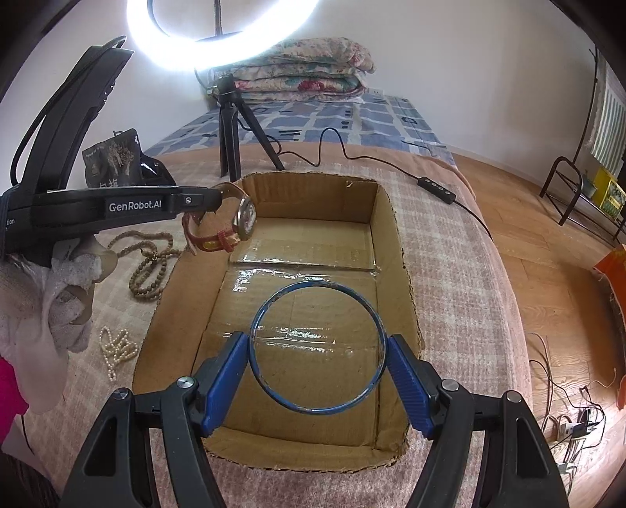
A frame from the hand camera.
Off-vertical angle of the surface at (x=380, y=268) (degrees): 12 deg
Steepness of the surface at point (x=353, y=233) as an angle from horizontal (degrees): 1 deg
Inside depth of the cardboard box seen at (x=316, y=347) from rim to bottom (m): 0.057 m
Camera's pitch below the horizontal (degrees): 46 deg
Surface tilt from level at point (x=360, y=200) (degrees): 87 deg
